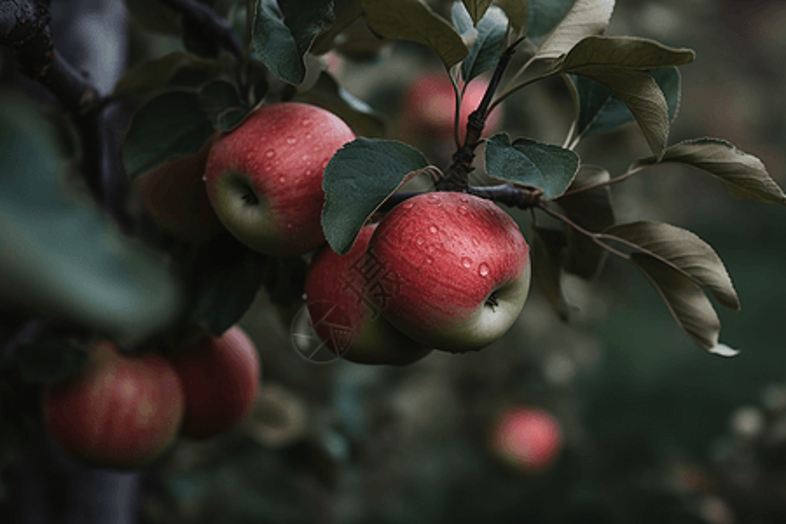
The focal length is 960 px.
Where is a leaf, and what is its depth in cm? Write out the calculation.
Pixel: (682, 255)
Edges: (620, 224), (737, 299)
Apparent span = sqrt((737 - 620)**2 + (299 - 224)**2) = 139 px
Actual span ~ 7.0 cm
Depth = focal length * actual span / apparent span = 960 * 7.0 / 139 = 48.3 cm
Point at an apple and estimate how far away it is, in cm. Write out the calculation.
Pixel: (449, 269)
Edges: (390, 212), (509, 327)
Apparent span = sqrt((509 - 390)**2 + (327 - 212)**2) = 165 px
Actual span ~ 7.6 cm
Depth = focal length * actual span / apparent span = 960 * 7.6 / 165 = 44.2 cm
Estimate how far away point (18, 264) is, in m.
0.237
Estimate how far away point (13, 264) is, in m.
0.238
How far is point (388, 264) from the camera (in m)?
0.445
